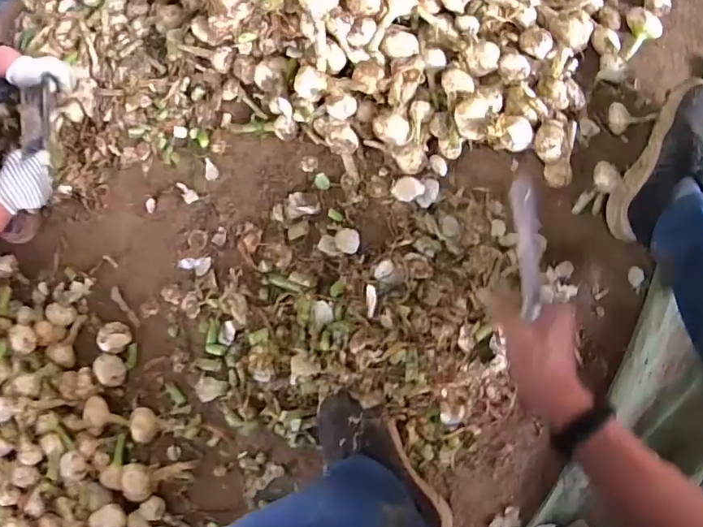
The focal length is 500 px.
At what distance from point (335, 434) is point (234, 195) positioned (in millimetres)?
393

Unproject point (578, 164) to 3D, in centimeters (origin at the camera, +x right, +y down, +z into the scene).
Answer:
(33.4, -14.2, 66.4)

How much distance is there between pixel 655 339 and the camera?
60.3cm

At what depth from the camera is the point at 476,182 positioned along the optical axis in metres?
0.70

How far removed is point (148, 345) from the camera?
76.4 centimetres

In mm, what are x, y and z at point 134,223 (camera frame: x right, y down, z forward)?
(-371, -72, 803)

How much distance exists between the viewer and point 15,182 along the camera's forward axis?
660mm

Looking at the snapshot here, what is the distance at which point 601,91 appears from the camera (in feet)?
2.15

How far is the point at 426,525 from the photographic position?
55.7 centimetres

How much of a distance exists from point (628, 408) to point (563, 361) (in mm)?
273

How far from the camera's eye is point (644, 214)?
0.60 meters

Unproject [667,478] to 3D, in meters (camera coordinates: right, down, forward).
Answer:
(0.257, 0.163, 0.309)

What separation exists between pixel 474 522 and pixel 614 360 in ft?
0.98

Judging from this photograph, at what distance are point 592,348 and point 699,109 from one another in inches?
14.52

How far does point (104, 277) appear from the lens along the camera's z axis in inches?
31.72

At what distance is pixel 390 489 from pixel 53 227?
2.548 feet

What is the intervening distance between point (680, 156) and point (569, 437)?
1.347 feet

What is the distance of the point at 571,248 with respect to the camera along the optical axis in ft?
2.17
